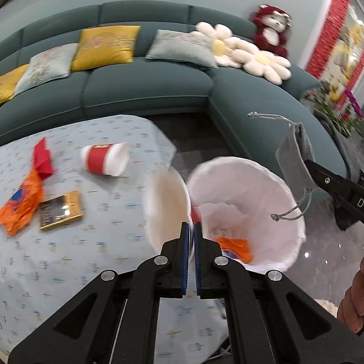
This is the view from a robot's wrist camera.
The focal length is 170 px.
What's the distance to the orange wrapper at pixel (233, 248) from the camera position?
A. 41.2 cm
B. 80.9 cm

A. 41.2 cm

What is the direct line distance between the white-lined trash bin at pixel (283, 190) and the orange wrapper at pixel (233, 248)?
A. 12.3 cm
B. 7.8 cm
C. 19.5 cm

C. 19.5 cm

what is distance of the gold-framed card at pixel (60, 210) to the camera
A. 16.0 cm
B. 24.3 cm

B. 24.3 cm

